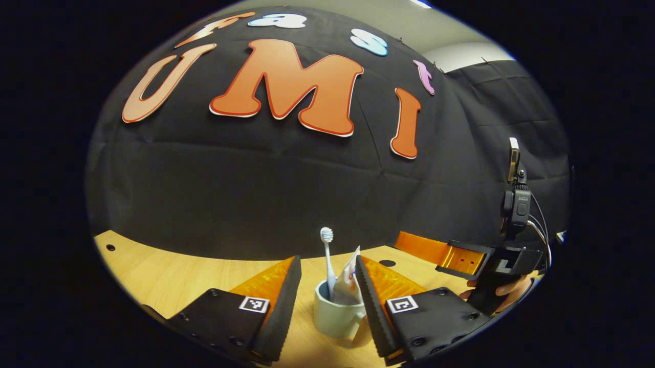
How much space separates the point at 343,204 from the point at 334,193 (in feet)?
0.17

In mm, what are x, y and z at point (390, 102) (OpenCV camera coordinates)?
(225, -348, 478)

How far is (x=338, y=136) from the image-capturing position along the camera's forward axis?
0.42 meters

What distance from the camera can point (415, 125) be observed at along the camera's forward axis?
0.56m

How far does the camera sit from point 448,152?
0.68 meters

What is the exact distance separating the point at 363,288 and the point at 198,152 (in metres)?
0.40

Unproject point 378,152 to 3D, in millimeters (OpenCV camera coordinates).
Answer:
(166, -130, 494)

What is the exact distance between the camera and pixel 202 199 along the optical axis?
0.981ft

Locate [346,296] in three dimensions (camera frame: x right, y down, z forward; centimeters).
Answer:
(2.2, 14.3, 15.0)

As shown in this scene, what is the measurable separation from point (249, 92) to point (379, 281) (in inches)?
17.07

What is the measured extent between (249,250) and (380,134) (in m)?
0.56

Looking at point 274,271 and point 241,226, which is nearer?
point 274,271

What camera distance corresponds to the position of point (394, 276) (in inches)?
3.87

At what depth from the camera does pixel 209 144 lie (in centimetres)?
28.0

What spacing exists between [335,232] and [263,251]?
230mm

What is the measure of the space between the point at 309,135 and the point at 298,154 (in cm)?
6.2

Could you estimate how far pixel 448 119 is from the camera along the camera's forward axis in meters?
0.68

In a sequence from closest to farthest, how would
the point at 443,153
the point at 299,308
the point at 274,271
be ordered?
1. the point at 274,271
2. the point at 299,308
3. the point at 443,153

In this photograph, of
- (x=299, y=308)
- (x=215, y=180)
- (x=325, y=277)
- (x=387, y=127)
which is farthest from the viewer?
(x=387, y=127)

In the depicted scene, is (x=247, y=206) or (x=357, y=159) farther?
(x=357, y=159)

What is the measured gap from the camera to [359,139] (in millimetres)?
452

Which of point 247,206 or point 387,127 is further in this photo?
point 387,127

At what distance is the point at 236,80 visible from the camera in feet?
0.85
